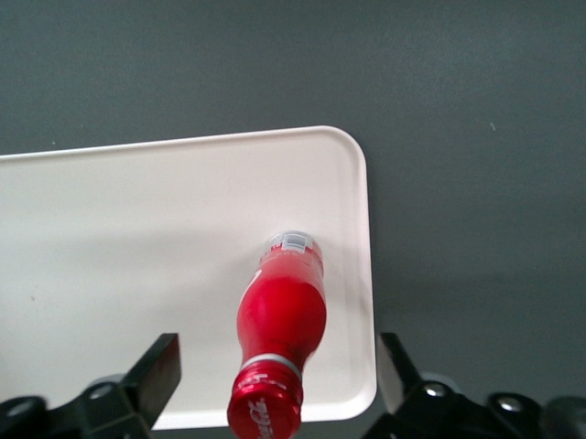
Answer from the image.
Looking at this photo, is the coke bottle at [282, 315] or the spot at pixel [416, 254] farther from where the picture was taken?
the spot at pixel [416, 254]

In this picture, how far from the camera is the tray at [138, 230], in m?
around 0.305 m

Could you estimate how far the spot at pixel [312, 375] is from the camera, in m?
around 0.330 m

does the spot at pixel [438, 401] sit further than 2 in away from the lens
yes

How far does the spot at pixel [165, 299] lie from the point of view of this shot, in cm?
around 31.7 cm

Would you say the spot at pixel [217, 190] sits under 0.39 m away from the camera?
yes

